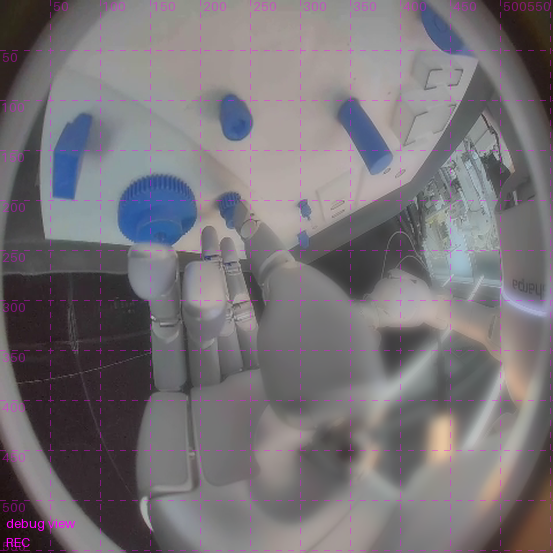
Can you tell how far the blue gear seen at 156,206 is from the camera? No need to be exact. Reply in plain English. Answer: Somewhere near 0.08 m.
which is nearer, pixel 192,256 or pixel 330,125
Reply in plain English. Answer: Pixel 330,125, by the look of it.
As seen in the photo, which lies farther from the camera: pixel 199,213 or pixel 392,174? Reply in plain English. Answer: Probably pixel 392,174.
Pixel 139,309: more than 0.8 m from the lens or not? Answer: no
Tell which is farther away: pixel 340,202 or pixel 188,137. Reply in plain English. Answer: Pixel 340,202, I'd say.
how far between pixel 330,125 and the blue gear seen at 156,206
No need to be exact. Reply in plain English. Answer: Roughly 0.13 m in a straight line.
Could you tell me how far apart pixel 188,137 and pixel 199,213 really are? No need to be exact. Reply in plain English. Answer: I get 0.07 m.
